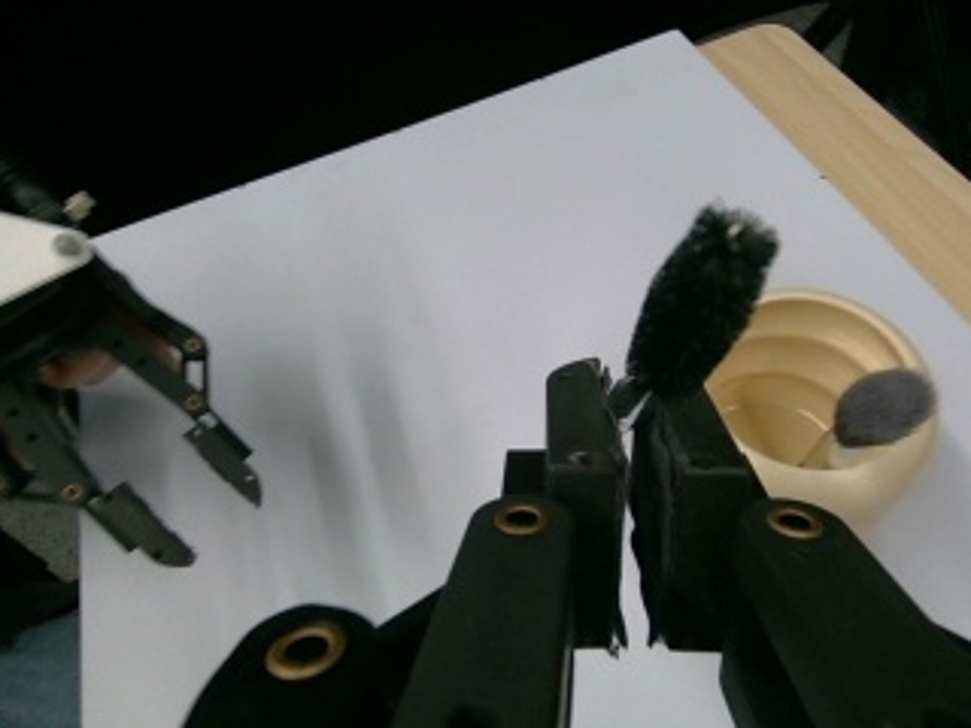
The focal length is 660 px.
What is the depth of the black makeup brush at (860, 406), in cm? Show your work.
True size ~ 1.7 cm
Edge pixels: (852, 386), (874, 443)
Size in the image = sqrt((874 - 852)**2 + (443 - 386)**2) = 61 px
Distance = focal length * true size / size in the image = 660 * 1.7 / 61 = 18.4 cm
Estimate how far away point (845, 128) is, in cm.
49.7
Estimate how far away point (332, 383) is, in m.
0.401
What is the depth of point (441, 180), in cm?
48.5
